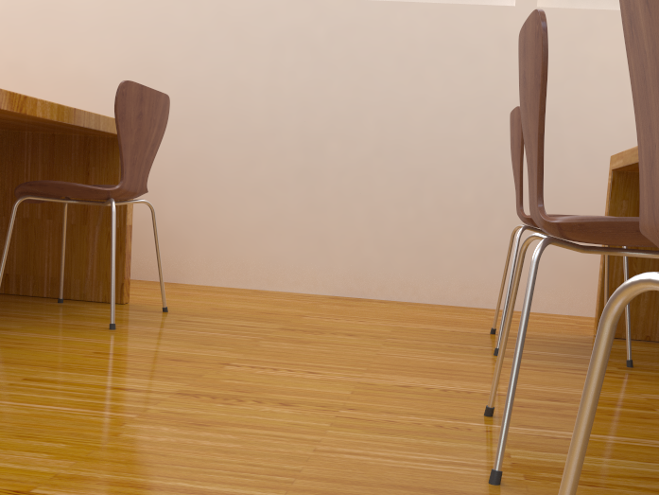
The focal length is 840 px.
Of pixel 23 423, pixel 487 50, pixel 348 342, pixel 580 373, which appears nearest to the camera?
pixel 23 423

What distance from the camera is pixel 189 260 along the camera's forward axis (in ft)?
11.8

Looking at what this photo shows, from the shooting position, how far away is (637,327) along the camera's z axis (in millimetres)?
2753

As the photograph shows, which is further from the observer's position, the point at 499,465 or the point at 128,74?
the point at 128,74

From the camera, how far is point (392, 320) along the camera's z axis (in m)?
2.88

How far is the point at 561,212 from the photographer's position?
3.34m

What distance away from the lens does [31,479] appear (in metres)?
1.12

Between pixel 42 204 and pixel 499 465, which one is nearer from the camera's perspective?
pixel 499 465

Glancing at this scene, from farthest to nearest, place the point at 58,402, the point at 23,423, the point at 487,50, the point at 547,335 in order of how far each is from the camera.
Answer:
the point at 487,50 > the point at 547,335 > the point at 58,402 > the point at 23,423

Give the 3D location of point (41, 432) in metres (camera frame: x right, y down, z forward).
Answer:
(-0.46, 0.29, 1.34)

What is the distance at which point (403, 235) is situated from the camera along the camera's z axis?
3.45m

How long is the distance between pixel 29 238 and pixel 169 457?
6.10ft

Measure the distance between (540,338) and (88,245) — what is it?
5.03 ft

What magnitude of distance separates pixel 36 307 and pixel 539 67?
1966mm

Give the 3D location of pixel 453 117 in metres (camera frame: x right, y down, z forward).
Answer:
(0.50, -0.52, 3.40)

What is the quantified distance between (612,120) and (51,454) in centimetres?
269

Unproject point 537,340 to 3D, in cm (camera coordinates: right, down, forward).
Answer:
(66, 29, 263)

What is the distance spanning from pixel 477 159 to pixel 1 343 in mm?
2018

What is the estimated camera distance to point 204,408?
5.05 feet

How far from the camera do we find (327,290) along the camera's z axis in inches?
138

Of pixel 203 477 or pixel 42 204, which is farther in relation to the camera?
pixel 42 204

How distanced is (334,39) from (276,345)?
1.66 meters

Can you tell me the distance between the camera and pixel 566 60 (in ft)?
10.9
